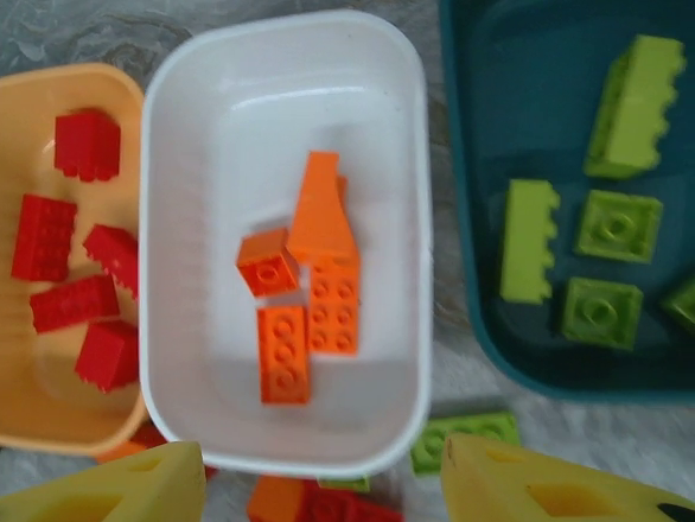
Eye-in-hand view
From the camera's view, the space between the red block at pixel (45,226) and the orange brick at pixel (274,504) lies on which side of the red block at pixel (45,226), left or right? right
If someone crossed the red block at pixel (45,226) over to the gripper's opposite side, would it move left or right as seen by the camera? right
Counting pixel rows from the top of the image, which of the orange brick at pixel (274,504) or the red block at pixel (45,226) has the lower row index? the red block
Would you be wrong to say the dark teal tray at pixel (527,64) is in neither the centre nor the right of the picture? yes
